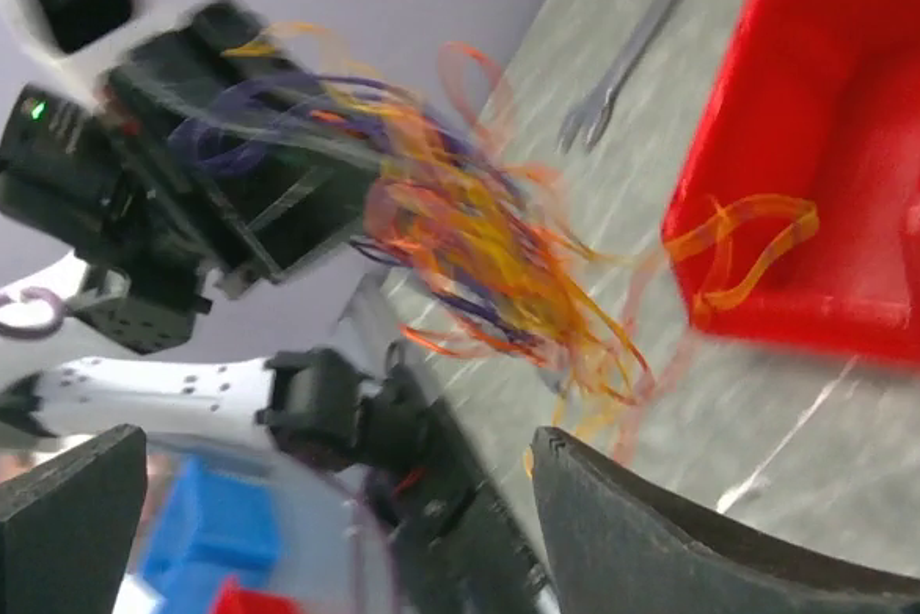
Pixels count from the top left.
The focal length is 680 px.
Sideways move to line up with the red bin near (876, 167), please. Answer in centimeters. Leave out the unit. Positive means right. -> +25.1
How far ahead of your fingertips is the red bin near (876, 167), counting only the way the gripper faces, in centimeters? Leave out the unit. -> 19.5
